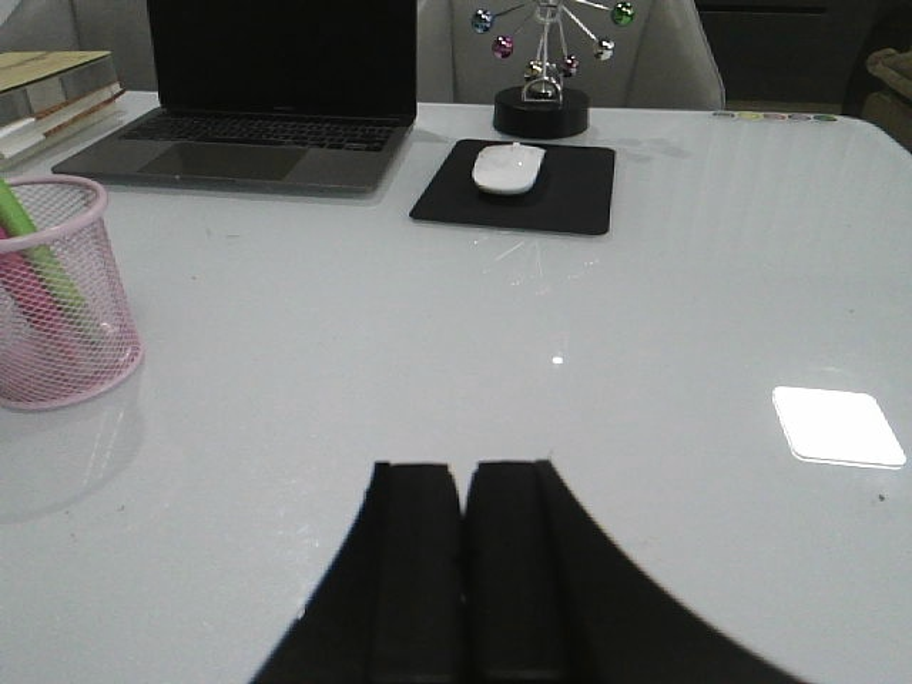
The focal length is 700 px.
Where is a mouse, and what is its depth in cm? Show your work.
Pixel: (505, 170)
Edge pixels: (475, 162), (536, 174)
Span in the image = √((536 − 475)² + (174 − 162)²) = 62 px
True span ≈ 5.8 cm
Distance = focal length × true span ÷ span in the image = 700 × 5.8 ÷ 62 = 65.5 cm
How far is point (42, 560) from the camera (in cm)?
29.6
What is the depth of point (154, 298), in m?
0.47
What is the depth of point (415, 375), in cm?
40.2
